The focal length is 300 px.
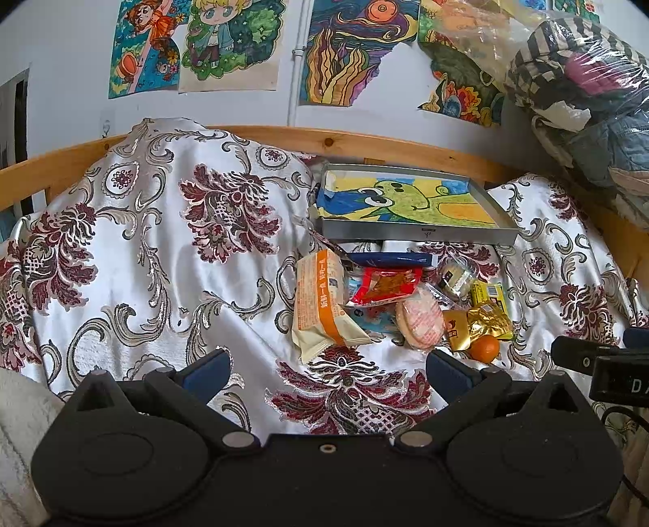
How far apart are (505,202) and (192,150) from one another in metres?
0.60

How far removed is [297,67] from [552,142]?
1.991 feet

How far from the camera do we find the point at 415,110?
0.64m

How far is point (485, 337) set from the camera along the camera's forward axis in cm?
32.1

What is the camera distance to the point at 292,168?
0.52 m

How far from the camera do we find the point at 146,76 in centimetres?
56.0

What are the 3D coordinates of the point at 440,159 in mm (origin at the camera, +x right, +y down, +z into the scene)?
(258, -279, 629)

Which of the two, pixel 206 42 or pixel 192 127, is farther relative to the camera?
pixel 206 42

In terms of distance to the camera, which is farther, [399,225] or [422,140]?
[422,140]

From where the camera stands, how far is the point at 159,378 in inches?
3.26

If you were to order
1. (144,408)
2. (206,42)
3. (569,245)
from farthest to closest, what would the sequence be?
1. (206,42)
2. (569,245)
3. (144,408)

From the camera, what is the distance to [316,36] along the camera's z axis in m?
0.54

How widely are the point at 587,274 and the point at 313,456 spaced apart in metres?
0.51

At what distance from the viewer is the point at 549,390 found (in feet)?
0.23

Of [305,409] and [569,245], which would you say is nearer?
[305,409]

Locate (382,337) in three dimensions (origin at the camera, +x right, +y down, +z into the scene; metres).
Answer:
(0.065, 0.069, 0.355)

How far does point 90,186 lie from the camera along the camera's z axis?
0.32 meters

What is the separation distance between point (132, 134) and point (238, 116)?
29.7 centimetres

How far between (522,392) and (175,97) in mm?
852

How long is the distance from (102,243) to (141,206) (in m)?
0.08

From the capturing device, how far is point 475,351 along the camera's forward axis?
31.9 centimetres

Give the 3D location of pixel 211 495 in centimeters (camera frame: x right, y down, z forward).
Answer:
(-2.1, 3.9, 4.2)

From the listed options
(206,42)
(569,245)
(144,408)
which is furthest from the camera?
(206,42)
